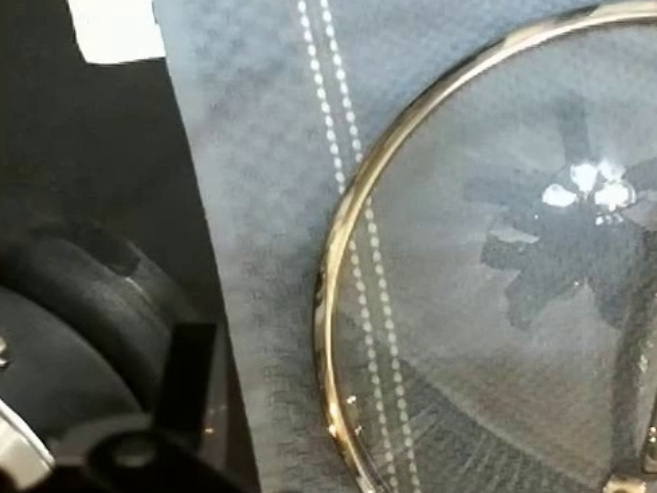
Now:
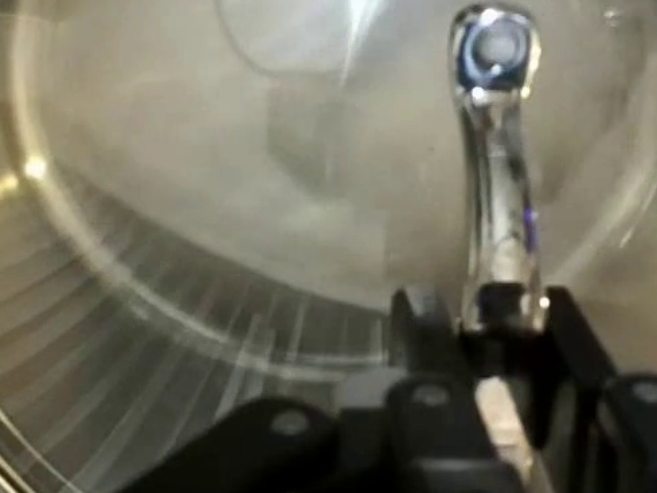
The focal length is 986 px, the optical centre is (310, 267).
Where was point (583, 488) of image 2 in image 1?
on the gripper
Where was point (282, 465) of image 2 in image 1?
on the gripper
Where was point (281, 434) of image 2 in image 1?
on the gripper
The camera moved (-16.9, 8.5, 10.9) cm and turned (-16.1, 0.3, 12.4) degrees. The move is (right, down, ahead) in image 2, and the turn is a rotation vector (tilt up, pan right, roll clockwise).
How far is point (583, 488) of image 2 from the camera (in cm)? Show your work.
Match in image 1: it moves with the camera, so can't triangulate
Depth ≈ 13.9 cm
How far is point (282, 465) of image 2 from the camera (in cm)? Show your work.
Match in image 1: it moves with the camera, so can't triangulate
Depth ≈ 11.3 cm
